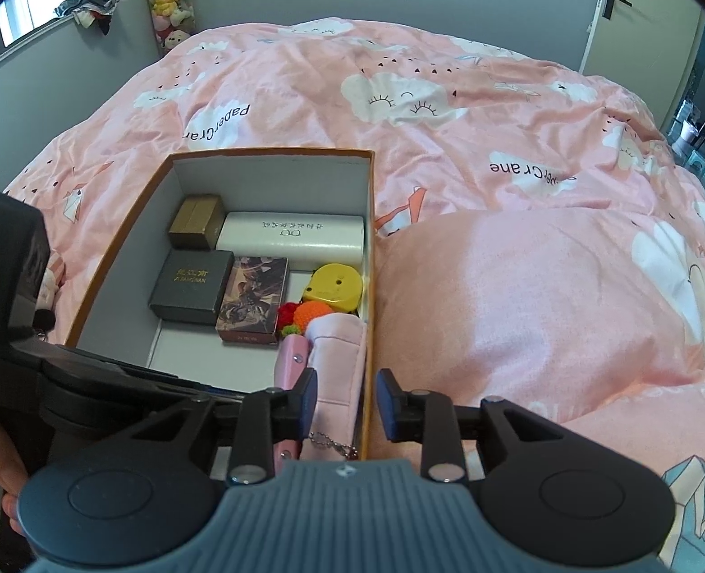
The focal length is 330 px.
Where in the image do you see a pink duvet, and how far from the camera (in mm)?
(534,308), 202 mm

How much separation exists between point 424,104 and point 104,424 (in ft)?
2.11

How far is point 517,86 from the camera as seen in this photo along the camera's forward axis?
2.152ft

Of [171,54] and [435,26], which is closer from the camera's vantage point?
[171,54]

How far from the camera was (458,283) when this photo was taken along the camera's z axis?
24.7 centimetres

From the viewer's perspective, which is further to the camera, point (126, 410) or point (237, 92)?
point (237, 92)

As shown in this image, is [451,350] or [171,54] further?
[171,54]

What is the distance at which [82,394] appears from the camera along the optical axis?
0.07 m

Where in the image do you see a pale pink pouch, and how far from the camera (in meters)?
(340,353), 0.214 meters

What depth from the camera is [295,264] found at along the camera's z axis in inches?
13.92

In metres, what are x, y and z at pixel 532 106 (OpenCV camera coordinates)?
(0.400, -0.404, 0.596)

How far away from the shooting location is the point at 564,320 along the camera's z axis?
0.18m

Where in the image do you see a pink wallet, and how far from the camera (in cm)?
(291, 358), 21.0 cm

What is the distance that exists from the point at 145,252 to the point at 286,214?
16.1 centimetres

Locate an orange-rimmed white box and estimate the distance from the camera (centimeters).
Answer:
(273, 151), 31.1 centimeters

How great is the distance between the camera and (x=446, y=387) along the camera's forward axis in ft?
0.71

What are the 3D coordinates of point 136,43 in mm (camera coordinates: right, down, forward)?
(-1291, -1484, 1317)

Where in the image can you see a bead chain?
[331,443]

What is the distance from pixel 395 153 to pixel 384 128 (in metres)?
0.07

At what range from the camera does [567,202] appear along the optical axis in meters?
0.35

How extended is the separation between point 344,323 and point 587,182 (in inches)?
18.54

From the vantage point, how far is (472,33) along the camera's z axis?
4.547 ft
